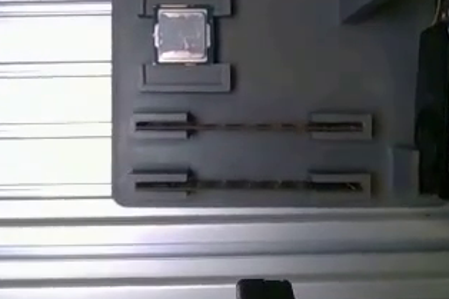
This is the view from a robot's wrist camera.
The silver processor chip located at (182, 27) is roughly 34 mm across.
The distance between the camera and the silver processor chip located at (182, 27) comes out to 345 mm.
